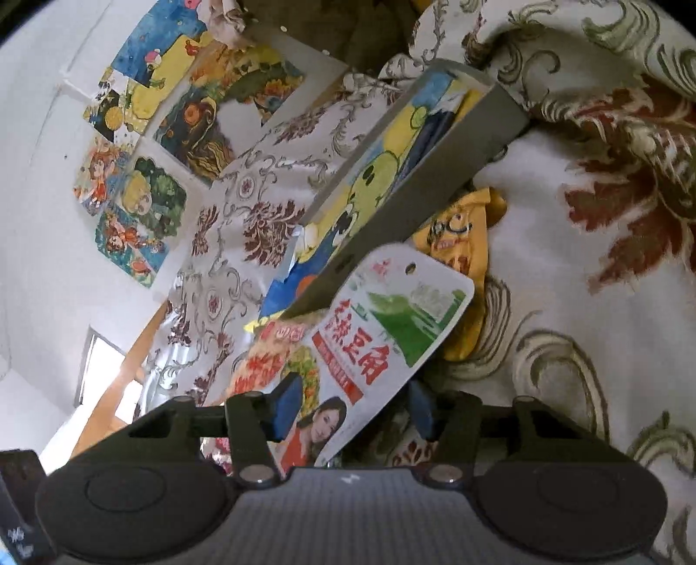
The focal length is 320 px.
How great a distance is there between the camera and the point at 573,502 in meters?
0.039

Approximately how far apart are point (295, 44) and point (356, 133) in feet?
2.264

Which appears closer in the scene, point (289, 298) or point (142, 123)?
point (289, 298)

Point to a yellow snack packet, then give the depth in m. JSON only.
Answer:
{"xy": [461, 261], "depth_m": 0.162}

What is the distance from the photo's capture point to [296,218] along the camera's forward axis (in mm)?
569

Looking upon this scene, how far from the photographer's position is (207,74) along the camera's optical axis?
2.779ft

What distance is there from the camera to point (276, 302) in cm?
41.7

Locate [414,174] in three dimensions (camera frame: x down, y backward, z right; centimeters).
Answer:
(-8.6, -20.4, 4.2)

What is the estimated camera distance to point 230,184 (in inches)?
29.72

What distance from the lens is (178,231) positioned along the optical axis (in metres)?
1.132

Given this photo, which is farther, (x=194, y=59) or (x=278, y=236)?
(x=194, y=59)

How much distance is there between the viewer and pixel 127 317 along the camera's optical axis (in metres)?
1.307

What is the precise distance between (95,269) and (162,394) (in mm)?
1119

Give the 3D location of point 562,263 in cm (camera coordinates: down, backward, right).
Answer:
(-1.6, -11.3, 8.8)

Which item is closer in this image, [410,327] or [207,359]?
[410,327]

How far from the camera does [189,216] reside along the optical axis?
43.64 inches

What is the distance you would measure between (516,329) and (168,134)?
50.34 inches

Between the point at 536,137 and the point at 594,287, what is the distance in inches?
4.83
